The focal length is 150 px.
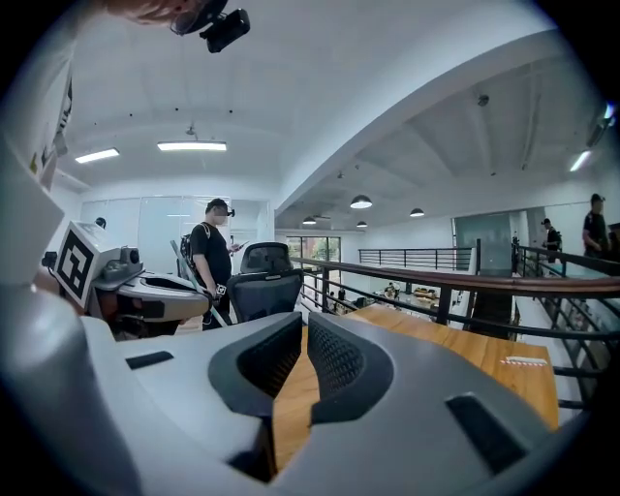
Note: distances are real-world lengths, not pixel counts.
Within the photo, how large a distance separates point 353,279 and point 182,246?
764.2 cm

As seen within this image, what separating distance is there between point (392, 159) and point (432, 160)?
4.205 ft

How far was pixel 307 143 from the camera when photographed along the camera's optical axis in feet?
6.609

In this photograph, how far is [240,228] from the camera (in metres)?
3.632

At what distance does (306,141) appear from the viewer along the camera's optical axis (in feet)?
6.711

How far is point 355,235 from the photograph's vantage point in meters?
7.517

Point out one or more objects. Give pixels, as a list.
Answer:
- small white strip (525, 360)

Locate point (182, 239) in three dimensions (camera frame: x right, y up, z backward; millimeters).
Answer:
(-1167, 43, -1117)

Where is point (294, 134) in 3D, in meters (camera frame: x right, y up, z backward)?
(-0.259, 2.142, -2.450)

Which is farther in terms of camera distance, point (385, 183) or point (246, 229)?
point (385, 183)

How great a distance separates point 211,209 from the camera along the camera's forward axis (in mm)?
1281

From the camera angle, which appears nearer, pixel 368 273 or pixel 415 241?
pixel 368 273

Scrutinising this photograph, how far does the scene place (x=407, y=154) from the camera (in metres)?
3.202

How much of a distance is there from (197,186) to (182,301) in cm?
389.1

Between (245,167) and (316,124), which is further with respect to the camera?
(245,167)

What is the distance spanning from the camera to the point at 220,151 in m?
2.799

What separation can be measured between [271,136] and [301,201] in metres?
3.617

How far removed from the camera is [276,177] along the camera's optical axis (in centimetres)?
359.5
